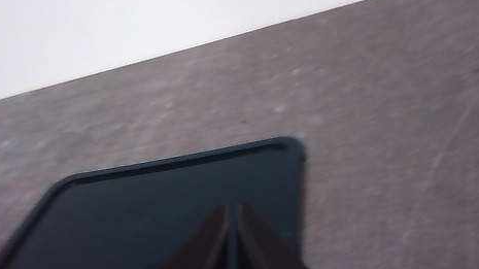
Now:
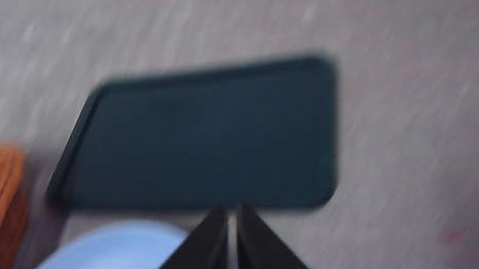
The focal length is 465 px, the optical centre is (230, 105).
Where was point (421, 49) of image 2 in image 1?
[390, 130]
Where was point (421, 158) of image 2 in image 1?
[394, 229]
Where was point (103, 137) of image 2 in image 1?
[51, 229]
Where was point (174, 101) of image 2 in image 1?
[133, 189]
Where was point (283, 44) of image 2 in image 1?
[252, 134]
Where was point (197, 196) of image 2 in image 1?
out of view
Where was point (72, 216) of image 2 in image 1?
out of view
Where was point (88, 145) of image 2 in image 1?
[33, 239]
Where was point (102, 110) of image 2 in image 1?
[57, 204]
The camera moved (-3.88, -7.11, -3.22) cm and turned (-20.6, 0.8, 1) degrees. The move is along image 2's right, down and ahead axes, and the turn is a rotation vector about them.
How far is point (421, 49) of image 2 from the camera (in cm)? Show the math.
In image 1: (390, 130)
Lens distortion: small
Without the rotation = (390, 130) rotated by (20.6, -0.8, -1) degrees = (389, -44)
Shift in y = -44 - 49 = -93 px
Pixels from centre = -44 - 105 = -149 px
Depth = (focal length * move down - pixels from centre * move ahead) / shift = (465 * (-7.11) - (-149) * (-3.22)) / (-93) = (-3306.15 - 479.78) / (-93) = -3785.93 / (-93) = 40.7 cm
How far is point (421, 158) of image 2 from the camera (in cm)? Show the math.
In image 1: (394, 229)
Lens distortion: small
Without the rotation = (394, 229) rotated by (20.6, -0.8, -1) degrees = (383, 56)
Shift in y = 56 - 158 = -102 px
Pixels from centre = 56 - 105 = -49 px
Depth = (focal length * move down - pixels from centre * move ahead) / shift = (465 * (-7.11) - (-49) * (-3.22)) / (-102) = (-3306.15 - 157.78) / (-102) = -3463.93 / (-102) = 34.0 cm
